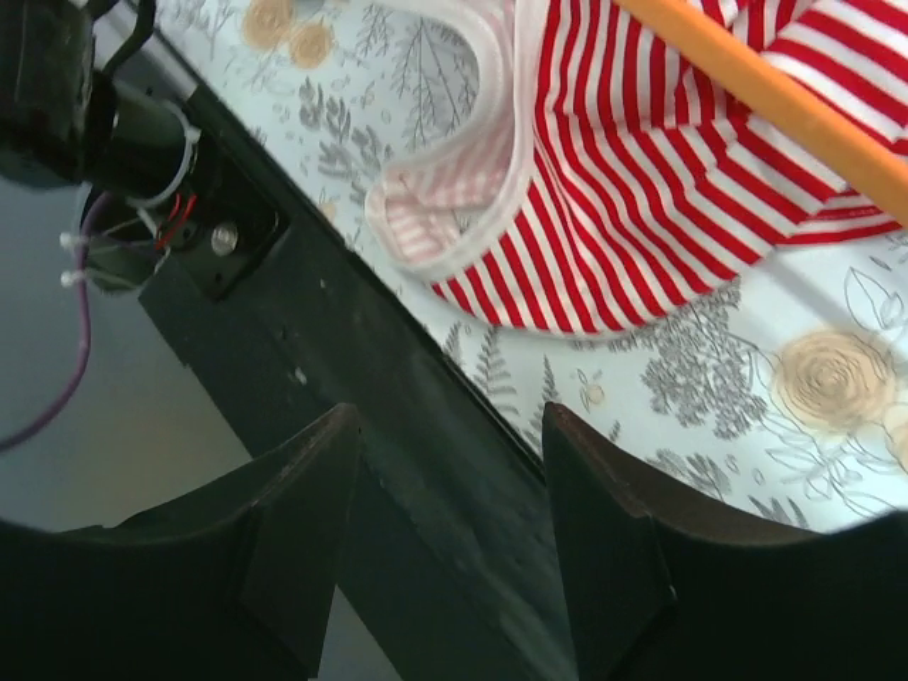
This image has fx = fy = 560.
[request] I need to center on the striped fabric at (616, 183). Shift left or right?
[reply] Right.
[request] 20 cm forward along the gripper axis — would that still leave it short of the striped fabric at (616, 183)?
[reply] No.
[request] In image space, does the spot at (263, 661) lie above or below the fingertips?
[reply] Below.
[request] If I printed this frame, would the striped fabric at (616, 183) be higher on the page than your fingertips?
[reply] Yes.
